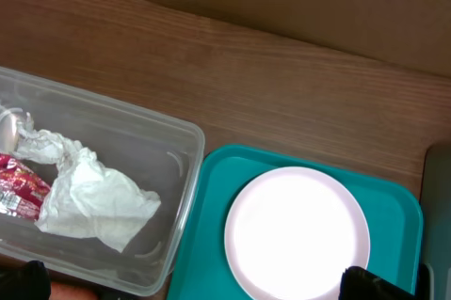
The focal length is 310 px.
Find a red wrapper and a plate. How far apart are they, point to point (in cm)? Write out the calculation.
Red wrapper: at (16, 192), depth: about 38.0 cm
Plate: at (296, 230), depth: about 40.7 cm
Offset in the image plane: about 36.2 cm
Depth offset = 40.7 - 38.0 = 2.7 cm
Distance = sqrt(offset in the image plane^2 + depth offset^2) = sqrt(36.2^2 + 2.7^2) = 36.3 cm
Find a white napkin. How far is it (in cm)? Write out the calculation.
Location: (97, 206)
Edge pixels: (44, 231), (95, 153)
Span in pixels = sqrt((95 - 44)^2 + (231 - 153)^2) = 93 px
Real span: about 10.8 cm
Depth = focal length * real span / span in pixels = 310 * 10.8 / 93 = 36.0 cm
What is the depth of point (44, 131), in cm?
39.6
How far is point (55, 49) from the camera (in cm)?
45.5
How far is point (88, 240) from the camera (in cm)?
40.1
